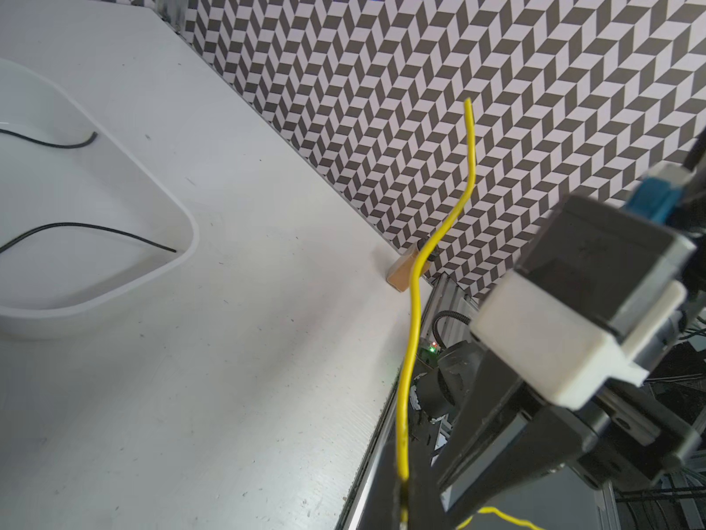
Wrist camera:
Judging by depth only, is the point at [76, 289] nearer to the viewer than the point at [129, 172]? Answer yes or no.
Yes
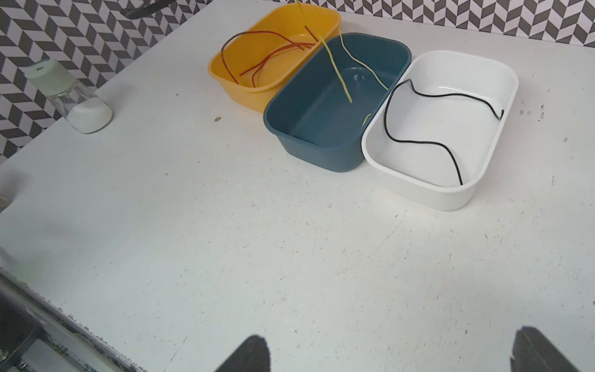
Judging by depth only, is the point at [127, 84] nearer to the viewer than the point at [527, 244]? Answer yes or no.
No
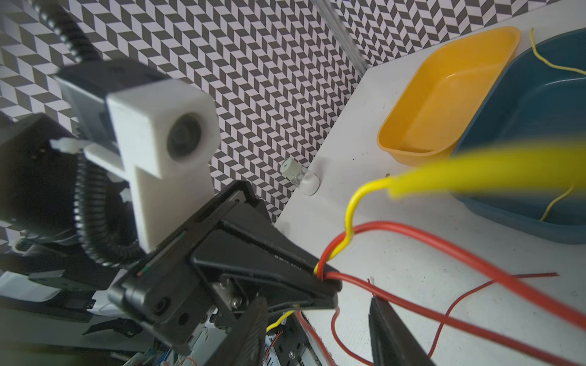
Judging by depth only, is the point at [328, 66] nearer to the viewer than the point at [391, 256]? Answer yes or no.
No
